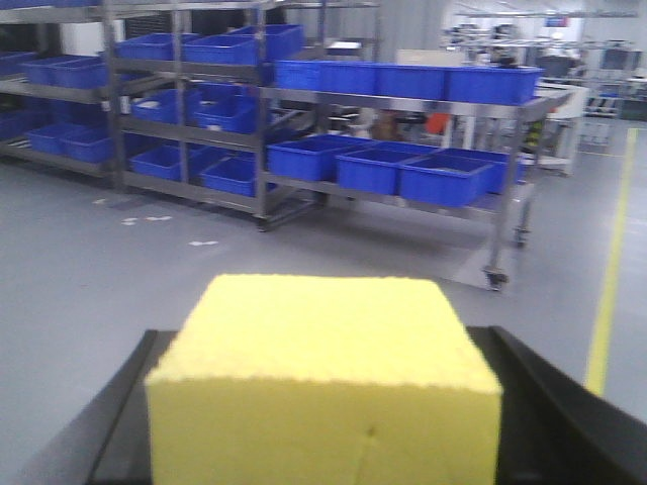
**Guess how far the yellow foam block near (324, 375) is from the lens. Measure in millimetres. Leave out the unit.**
72

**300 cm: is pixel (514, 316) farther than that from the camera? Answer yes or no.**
No

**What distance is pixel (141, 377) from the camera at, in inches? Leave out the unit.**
3.8

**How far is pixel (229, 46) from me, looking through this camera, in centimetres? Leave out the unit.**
278.4

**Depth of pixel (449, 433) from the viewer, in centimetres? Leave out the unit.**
7.4

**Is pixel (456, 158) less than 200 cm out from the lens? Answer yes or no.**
No

